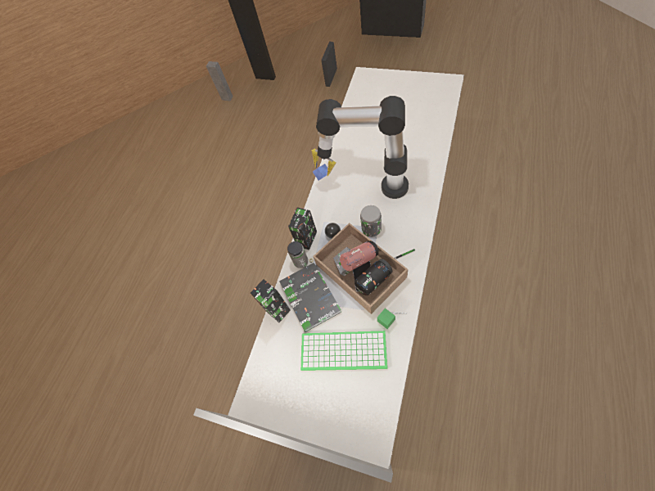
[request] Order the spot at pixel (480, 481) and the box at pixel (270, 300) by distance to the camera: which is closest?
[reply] box at pixel (270, 300)
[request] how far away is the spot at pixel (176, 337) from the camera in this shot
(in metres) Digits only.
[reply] 2.46
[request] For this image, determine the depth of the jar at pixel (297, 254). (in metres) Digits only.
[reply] 1.45
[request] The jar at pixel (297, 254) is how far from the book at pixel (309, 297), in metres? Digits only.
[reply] 0.17
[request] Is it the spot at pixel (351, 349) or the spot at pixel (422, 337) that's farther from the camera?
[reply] spot at pixel (422, 337)
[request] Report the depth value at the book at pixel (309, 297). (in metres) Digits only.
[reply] 1.46
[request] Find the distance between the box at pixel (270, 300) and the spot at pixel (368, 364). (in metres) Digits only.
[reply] 0.40
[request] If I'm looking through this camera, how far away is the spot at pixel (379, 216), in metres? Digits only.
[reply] 1.47
